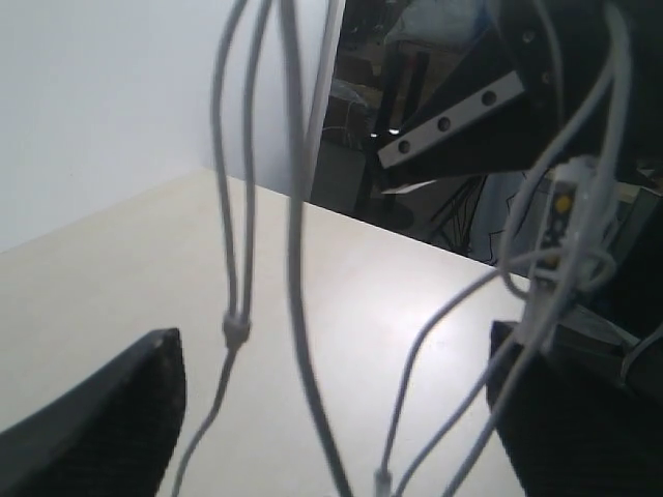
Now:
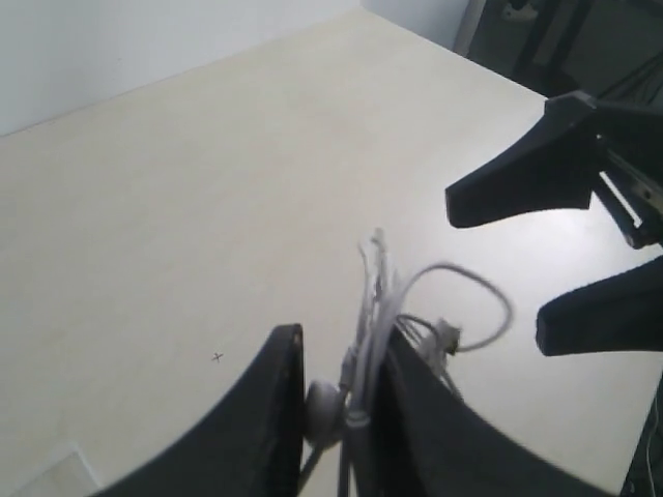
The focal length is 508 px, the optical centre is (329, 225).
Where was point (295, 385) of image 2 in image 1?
on the gripper
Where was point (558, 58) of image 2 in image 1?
[391, 191]
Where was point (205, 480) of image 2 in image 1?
on the gripper
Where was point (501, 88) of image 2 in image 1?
[341, 225]
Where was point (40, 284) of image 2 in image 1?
out of view
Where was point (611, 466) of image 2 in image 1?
out of view
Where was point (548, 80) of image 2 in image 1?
[387, 211]
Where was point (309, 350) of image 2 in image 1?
on the gripper
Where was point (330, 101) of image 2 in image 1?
[178, 260]
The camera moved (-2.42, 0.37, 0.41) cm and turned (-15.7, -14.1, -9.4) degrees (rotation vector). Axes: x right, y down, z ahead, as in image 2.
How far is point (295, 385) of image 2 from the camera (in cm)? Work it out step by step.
Match in image 1: it moves with the camera, so can't triangulate
Depth ≈ 8.8 cm
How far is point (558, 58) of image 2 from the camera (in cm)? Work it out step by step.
Match in image 1: (391, 191)
Lens distortion: small
Without the rotation = (391, 191) rotated by (15.7, 14.1, 9.4) degrees = (550, 61)
Shift in x = 550 - 558 = -8 px, too small to triangulate
Depth ≈ 275.1 cm
